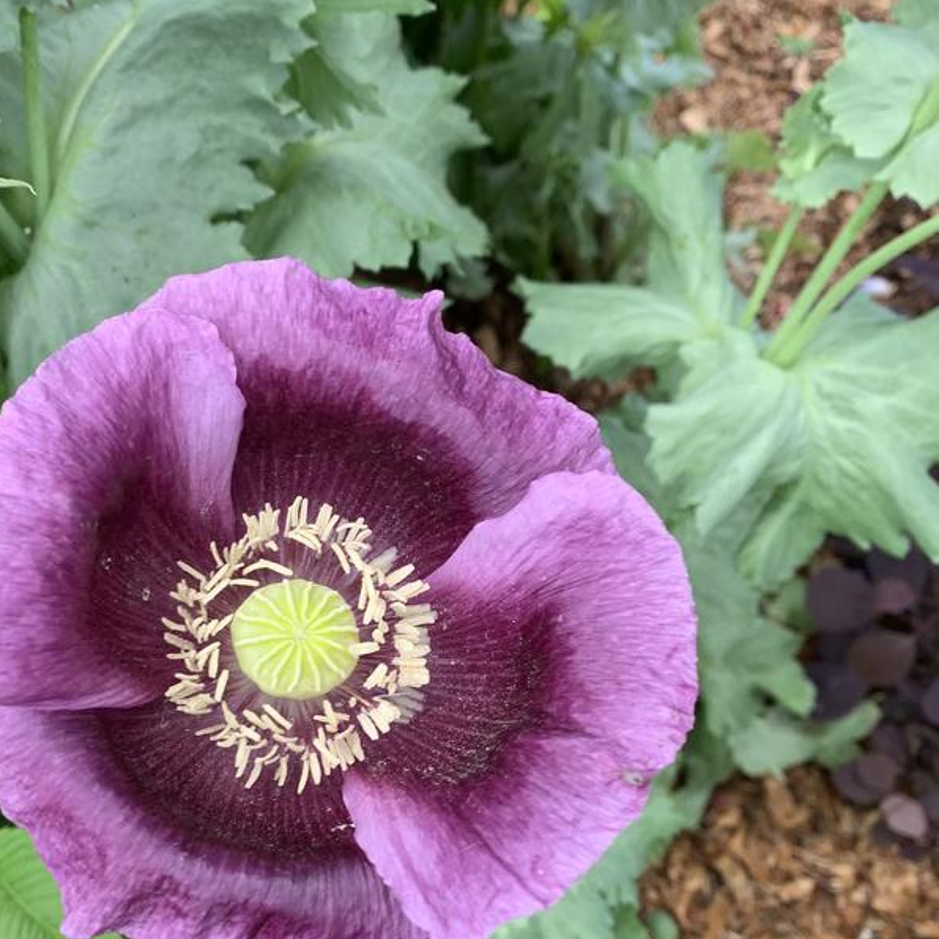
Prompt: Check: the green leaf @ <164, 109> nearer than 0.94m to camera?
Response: yes

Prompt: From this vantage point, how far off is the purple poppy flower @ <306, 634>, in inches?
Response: It's roughly 13.0in from the lens.

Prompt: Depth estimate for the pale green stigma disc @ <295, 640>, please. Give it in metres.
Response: It's roughly 0.329m from the lens.

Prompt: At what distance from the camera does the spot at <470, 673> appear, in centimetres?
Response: Its depth is about 33.7cm.

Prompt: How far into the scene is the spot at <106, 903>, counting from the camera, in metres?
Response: 0.311m.

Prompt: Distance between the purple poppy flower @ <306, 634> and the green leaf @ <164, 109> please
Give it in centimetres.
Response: Looks like 10.8cm.

